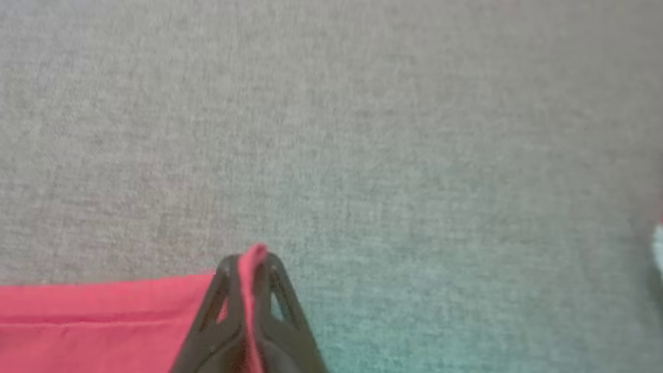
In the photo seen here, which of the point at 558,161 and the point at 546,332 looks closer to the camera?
the point at 546,332

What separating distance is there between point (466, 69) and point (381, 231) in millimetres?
72

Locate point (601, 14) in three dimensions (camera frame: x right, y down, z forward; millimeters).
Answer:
(103, -66, 192)

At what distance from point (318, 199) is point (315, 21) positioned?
75mm

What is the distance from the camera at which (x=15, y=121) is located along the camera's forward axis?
0.120 meters

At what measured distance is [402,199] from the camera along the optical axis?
129mm

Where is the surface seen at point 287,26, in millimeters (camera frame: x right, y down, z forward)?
(-17, -58, 160)

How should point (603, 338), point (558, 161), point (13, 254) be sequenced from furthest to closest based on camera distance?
point (558, 161) > point (603, 338) > point (13, 254)

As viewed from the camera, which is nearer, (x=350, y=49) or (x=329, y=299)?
(x=329, y=299)

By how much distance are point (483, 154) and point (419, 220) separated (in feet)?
0.106

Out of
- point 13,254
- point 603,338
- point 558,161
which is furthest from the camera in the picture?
point 558,161

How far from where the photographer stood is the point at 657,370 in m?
0.119

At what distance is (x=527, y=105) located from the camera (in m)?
0.157

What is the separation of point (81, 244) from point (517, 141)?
0.134 meters

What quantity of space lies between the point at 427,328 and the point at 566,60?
115 mm

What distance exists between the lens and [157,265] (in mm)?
105

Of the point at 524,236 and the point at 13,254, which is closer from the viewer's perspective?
the point at 13,254

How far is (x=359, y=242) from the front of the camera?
12.0 cm

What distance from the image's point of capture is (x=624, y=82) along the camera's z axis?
17.1 cm

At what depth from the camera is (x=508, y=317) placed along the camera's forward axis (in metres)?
0.118

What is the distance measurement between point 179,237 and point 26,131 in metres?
0.062

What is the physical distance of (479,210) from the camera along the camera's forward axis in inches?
5.20

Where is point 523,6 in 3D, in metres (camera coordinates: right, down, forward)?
(0.072, -0.068, 0.186)
